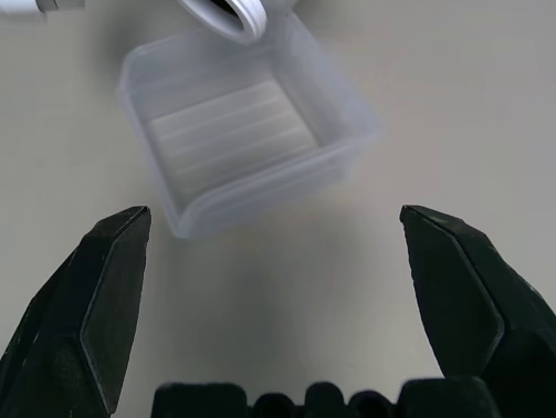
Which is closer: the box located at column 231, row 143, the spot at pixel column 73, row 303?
Pretty sure it's the spot at pixel column 73, row 303.
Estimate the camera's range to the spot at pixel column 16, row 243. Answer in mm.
Close to 207 millimetres.
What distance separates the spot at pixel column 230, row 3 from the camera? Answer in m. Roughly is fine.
Looks like 0.15 metres.
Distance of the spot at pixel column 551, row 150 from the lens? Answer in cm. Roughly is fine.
Estimated at 25 centimetres.
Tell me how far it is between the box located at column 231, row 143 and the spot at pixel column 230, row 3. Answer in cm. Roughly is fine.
10 centimetres
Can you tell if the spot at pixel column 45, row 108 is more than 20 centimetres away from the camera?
Yes
